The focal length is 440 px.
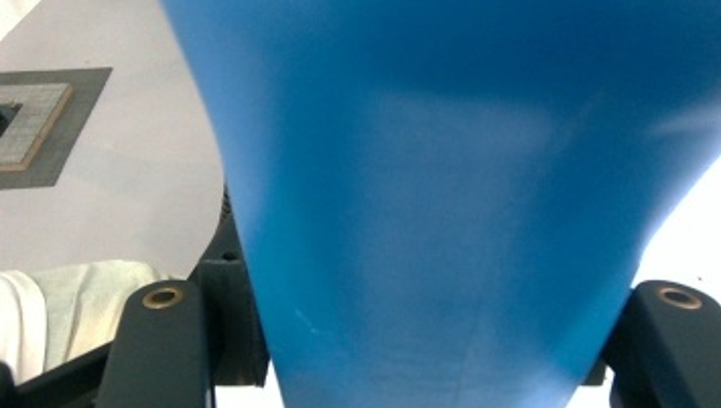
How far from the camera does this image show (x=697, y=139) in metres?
0.042

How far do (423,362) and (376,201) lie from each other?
0.097 ft

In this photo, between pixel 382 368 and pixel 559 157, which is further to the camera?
pixel 382 368

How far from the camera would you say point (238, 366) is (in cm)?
7.8

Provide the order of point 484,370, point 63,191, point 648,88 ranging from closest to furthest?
point 648,88 → point 484,370 → point 63,191

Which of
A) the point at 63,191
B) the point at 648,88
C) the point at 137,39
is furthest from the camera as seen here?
the point at 137,39

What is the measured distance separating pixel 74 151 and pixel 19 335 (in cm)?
52.7

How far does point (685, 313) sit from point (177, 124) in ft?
2.553

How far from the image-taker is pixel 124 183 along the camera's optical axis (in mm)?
652

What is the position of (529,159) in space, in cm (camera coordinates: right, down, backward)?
(1.6, -0.4, -4.1)

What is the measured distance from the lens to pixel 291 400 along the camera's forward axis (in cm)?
8.2

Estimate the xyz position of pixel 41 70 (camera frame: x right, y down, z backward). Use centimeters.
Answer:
(-62.8, -26.4, -83.6)

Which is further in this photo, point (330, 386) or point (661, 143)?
point (330, 386)

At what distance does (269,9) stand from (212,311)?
5.7cm

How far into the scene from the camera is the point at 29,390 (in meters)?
0.062

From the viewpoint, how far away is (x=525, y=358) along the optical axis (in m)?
0.064

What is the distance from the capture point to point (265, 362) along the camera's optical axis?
0.257ft

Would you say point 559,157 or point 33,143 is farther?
point 33,143

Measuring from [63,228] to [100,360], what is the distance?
647mm

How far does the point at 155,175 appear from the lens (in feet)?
2.180

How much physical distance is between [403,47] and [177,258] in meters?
0.590

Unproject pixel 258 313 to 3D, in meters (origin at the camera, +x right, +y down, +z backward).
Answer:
(-0.017, 0.019, -0.075)

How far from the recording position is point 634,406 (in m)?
0.070
